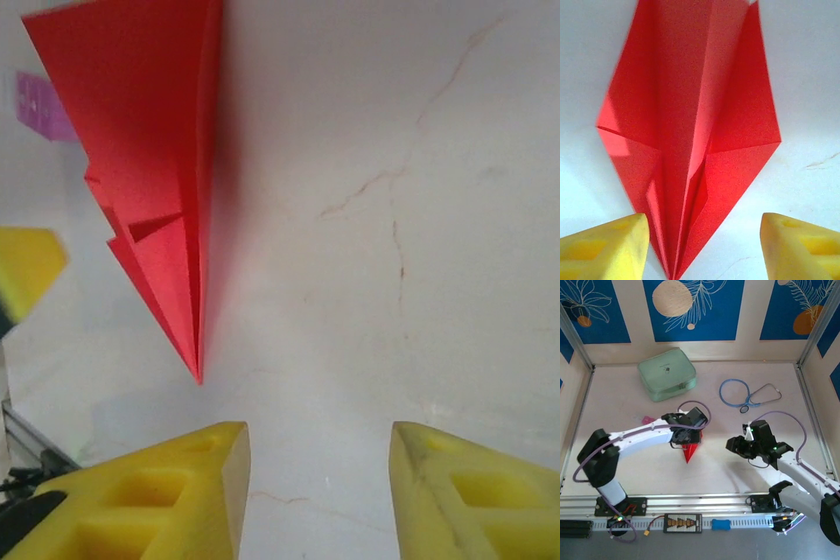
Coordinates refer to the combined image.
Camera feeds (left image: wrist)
### Gripper pointing at the plane at column 147, row 152 with under 3 centimeters of offset from its axis?
A. Yes
B. No
B

### How far should I advance the hand so its fingertips are level with the plane at column 147, row 152?
A. 22 centimeters
B. 14 centimeters
B

